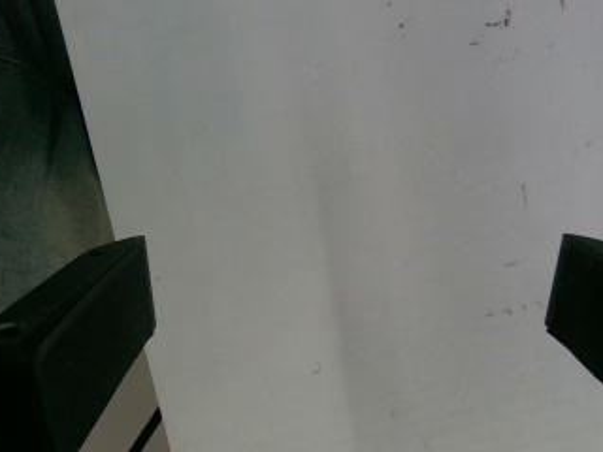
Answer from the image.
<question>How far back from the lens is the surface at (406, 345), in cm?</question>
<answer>24.1 centimetres or so.</answer>
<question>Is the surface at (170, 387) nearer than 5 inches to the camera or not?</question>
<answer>no</answer>
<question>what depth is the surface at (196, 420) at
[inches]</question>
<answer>The depth is 9.9 inches.</answer>
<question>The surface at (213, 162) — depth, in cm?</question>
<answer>Around 23.7 centimetres.</answer>
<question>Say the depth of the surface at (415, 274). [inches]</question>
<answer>Roughly 9.3 inches.</answer>
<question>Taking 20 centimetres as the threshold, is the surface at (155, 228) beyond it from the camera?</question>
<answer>yes</answer>
